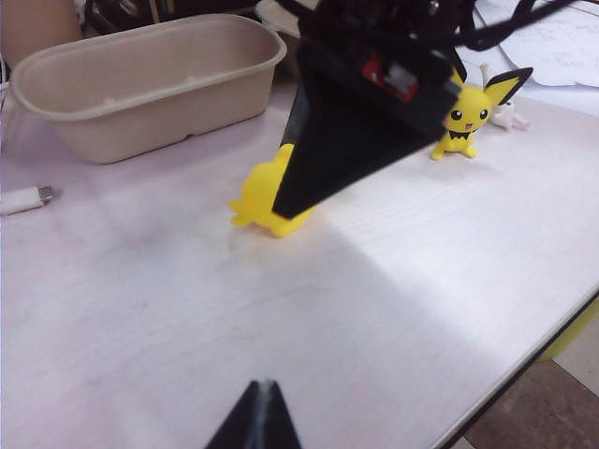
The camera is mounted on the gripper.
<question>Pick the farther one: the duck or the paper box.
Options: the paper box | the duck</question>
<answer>the paper box</answer>
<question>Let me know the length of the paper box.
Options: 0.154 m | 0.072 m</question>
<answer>0.154 m</answer>
